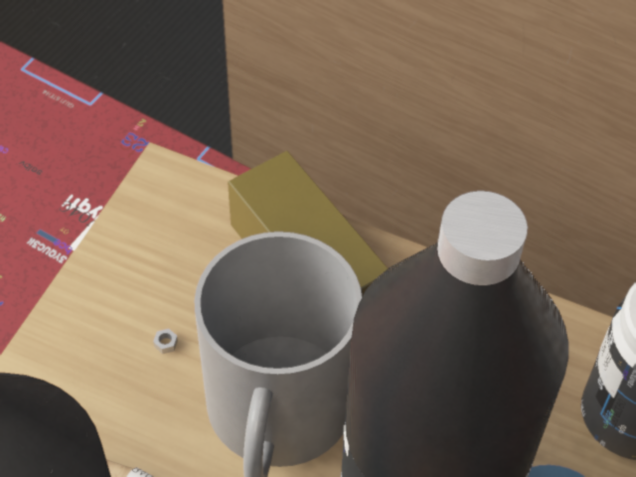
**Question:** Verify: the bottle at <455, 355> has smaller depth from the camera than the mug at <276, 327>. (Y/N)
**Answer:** Y

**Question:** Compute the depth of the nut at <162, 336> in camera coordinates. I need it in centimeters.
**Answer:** 76.6

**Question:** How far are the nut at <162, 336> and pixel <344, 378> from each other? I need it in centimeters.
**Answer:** 14.6

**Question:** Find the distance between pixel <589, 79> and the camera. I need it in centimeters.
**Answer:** 103.6

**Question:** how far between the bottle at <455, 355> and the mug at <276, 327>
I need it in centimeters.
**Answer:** 30.6

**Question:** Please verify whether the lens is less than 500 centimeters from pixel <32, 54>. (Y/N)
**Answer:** Y

